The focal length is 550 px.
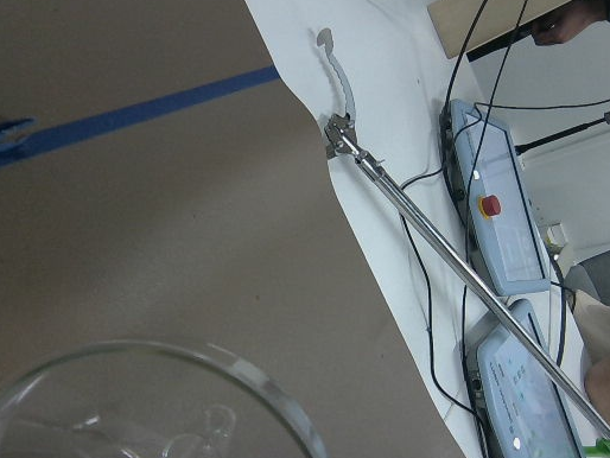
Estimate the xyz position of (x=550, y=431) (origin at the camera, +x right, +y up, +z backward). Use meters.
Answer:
(0.342, -0.283, -0.767)

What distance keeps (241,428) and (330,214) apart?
178 mm

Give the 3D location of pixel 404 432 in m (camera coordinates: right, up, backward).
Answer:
(0.071, -0.145, -0.391)

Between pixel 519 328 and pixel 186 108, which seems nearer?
pixel 186 108

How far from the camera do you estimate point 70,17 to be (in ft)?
0.91

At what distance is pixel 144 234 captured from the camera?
27.6 centimetres

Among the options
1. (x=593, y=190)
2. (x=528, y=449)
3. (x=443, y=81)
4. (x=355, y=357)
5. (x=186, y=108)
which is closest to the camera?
(x=186, y=108)

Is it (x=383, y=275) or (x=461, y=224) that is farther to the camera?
(x=461, y=224)

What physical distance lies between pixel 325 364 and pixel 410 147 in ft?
1.49

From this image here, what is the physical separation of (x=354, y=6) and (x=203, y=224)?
522 millimetres

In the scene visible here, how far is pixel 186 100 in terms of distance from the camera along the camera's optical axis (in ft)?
1.05

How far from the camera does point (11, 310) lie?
221 mm

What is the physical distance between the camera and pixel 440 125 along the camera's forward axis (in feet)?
2.69

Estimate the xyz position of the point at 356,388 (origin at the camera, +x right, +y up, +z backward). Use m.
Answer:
(0.034, -0.106, -0.366)

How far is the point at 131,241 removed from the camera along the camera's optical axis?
27.0cm

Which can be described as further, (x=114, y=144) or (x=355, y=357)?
(x=355, y=357)

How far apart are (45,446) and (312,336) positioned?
0.18 m

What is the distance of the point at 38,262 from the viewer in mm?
234

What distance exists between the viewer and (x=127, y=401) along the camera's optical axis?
0.23 meters

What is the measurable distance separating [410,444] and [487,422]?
0.33 metres

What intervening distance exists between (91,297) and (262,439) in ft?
0.35

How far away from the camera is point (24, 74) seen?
9.91 inches

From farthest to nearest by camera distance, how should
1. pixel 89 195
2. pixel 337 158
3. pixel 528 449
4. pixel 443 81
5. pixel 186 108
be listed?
pixel 443 81, pixel 528 449, pixel 337 158, pixel 186 108, pixel 89 195
